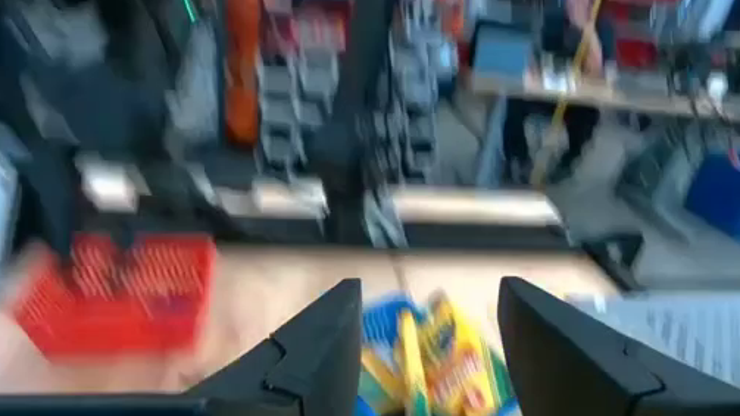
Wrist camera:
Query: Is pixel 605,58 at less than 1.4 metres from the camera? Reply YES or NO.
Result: NO
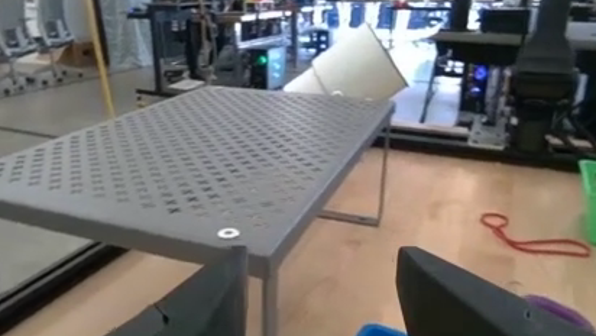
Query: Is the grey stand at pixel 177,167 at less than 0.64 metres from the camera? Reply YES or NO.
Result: YES
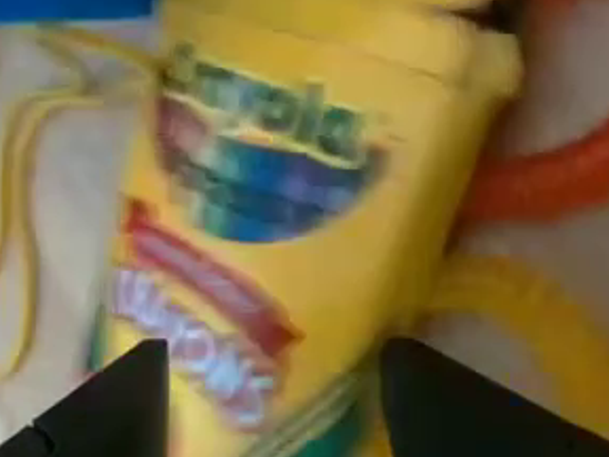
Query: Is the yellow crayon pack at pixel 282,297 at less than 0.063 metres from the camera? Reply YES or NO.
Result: NO
